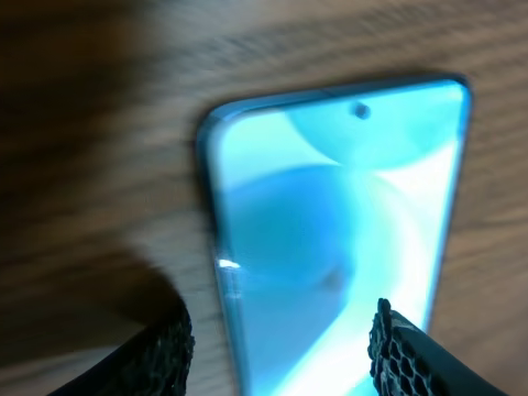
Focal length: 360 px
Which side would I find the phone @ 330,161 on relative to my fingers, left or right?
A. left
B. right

B

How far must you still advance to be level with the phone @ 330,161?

1.6 cm

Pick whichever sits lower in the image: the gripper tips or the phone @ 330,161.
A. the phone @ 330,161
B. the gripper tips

B

